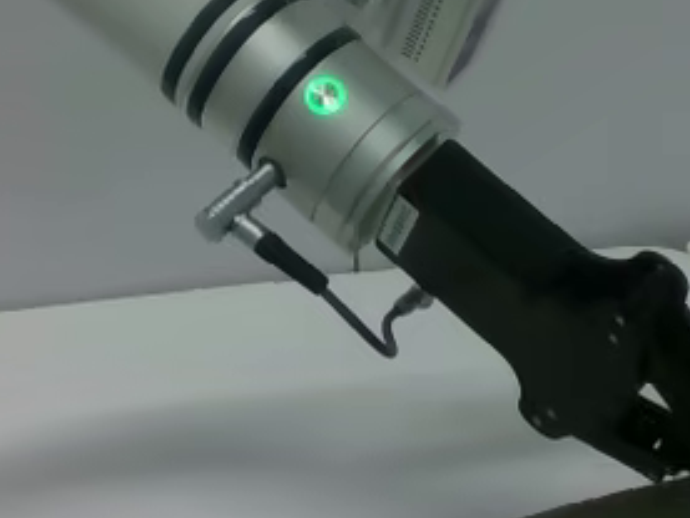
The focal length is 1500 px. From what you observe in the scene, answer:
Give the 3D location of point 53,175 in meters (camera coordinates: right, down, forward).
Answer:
(-0.157, -0.045, 0.815)

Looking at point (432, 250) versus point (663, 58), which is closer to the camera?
point (432, 250)

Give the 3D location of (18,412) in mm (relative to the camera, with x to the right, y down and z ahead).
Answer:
(-143, 67, 671)

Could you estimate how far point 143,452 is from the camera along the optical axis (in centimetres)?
62.5

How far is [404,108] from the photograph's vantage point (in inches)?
19.81

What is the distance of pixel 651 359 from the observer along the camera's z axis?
48.7cm

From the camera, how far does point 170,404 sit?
0.677 metres

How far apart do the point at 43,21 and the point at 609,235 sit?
38.4cm

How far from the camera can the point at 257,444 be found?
629 mm

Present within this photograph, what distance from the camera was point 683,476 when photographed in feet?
1.665

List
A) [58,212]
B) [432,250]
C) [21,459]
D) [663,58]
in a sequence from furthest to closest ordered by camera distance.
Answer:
1. [663,58]
2. [58,212]
3. [21,459]
4. [432,250]

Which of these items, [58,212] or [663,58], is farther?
[663,58]

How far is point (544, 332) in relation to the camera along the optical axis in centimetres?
49.3

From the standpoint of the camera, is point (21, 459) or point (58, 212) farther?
point (58, 212)

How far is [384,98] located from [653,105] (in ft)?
1.588

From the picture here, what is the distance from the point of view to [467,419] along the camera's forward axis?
65.4 centimetres

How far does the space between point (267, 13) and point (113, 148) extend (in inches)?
13.11

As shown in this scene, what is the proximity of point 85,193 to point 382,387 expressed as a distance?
22.4cm

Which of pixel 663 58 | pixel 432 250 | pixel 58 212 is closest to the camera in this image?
pixel 432 250

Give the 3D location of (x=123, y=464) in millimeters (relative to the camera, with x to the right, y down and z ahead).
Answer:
(-88, 81, 610)

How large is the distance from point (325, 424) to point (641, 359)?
20.0 cm

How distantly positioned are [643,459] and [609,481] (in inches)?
3.44

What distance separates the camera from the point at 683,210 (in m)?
0.977
